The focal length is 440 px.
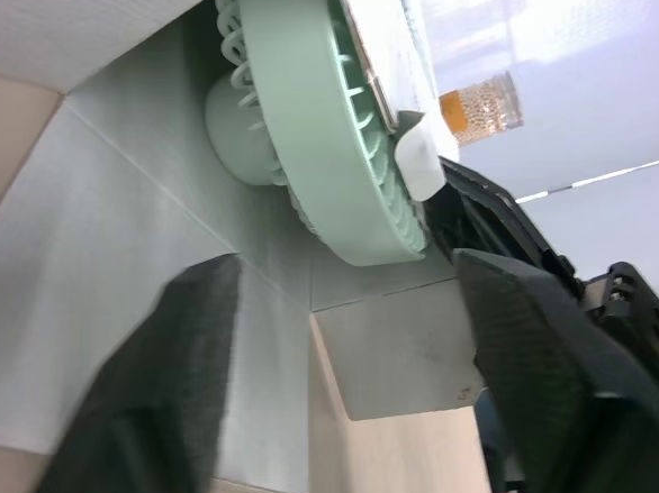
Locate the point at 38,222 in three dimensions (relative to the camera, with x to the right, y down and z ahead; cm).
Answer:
(-6.3, -0.5, 9.5)

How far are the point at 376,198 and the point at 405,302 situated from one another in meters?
0.09

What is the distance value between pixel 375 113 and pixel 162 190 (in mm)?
66

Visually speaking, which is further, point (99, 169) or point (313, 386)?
point (313, 386)

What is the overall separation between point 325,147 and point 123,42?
0.05m

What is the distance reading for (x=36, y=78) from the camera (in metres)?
0.10

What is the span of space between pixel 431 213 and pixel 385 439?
0.17 m

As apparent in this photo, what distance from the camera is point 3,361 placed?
8.4 centimetres

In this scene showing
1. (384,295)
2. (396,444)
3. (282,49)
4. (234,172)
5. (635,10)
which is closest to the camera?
(282,49)

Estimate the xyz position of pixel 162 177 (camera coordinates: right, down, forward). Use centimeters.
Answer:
(-5.0, -2.1, 13.3)

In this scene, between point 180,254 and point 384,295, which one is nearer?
point 180,254

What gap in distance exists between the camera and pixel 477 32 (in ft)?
2.53

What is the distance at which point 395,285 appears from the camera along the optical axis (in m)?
0.20

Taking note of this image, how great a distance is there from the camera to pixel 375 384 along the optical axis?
213 mm

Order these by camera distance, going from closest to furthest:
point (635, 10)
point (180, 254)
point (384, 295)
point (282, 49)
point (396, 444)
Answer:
point (282, 49), point (180, 254), point (384, 295), point (396, 444), point (635, 10)

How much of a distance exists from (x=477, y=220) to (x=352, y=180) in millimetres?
53

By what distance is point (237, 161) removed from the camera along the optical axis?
163 millimetres

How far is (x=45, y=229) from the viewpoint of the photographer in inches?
3.79

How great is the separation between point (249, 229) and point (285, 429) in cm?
7.8

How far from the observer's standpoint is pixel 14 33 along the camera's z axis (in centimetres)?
8.7

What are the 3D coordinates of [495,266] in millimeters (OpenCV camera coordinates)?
(32, 4, 85)

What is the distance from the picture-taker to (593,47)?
81.2cm

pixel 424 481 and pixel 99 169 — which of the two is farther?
pixel 424 481
